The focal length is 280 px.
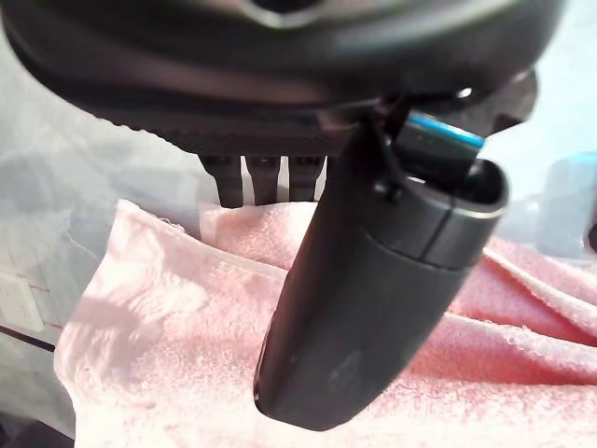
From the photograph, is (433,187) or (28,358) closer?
(433,187)

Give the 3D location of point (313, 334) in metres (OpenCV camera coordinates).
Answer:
(0.003, 0.022, 0.060)

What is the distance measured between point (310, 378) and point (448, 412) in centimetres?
10.9

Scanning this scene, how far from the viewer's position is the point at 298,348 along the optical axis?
0.212ft

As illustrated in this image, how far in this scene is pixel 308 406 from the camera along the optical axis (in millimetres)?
72

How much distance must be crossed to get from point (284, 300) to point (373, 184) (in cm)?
3.8

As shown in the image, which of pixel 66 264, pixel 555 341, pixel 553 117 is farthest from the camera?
pixel 66 264

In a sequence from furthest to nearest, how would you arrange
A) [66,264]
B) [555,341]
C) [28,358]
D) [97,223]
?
1. [28,358]
2. [66,264]
3. [97,223]
4. [555,341]

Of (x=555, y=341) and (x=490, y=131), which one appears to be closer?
(x=490, y=131)

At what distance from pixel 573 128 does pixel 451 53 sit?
0.546 ft

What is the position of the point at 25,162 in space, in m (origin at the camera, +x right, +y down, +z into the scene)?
(-0.307, -0.081, 0.315)

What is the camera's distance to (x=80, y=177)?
28.9 centimetres

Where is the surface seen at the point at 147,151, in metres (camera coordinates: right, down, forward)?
(-0.134, -0.073, 0.251)

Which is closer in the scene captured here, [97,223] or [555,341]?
[555,341]

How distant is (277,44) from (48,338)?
53.4 cm

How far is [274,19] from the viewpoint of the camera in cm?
3.9

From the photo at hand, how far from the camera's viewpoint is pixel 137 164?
0.848 ft

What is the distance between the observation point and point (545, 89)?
0.15m

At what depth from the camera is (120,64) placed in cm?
4.6

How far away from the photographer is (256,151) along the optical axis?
0.08 metres

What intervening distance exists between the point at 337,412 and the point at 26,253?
18.25 inches

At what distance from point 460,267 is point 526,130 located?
0.526 feet

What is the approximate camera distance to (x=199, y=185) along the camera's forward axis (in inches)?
9.44
